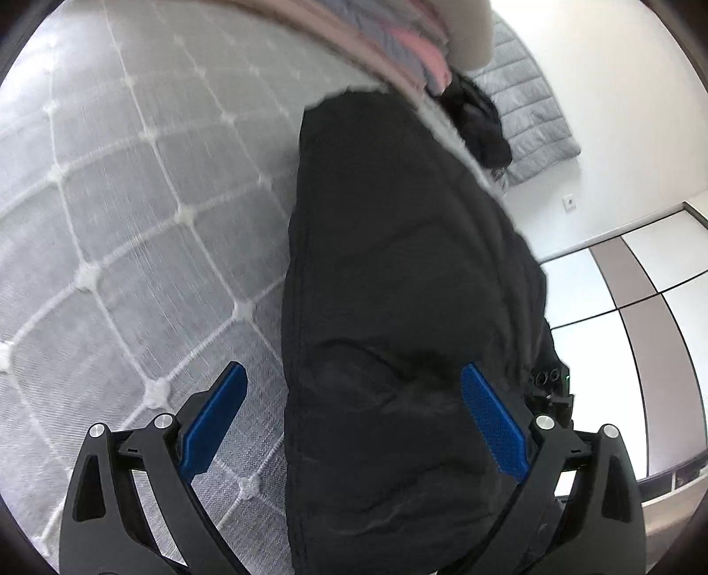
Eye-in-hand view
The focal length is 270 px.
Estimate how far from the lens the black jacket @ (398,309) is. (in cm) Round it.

I'd say 12 centimeters.

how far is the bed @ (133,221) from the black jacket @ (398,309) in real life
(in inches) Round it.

Just about 6 inches.

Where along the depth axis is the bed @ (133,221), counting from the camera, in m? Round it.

The bed @ (133,221) sits about 0.11 meters away.

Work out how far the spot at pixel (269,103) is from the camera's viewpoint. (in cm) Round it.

Close to 21 centimeters.

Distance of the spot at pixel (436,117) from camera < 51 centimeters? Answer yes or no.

no

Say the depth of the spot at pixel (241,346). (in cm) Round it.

Roughly 14 centimeters.

